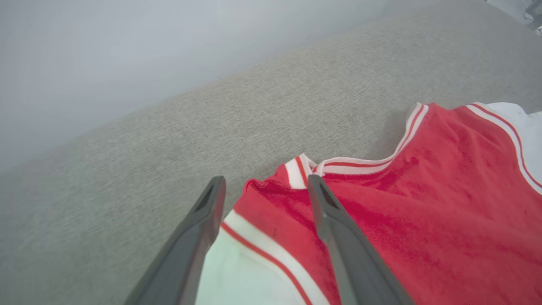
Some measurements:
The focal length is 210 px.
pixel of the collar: 360,163
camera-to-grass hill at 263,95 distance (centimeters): No grass hill visible.
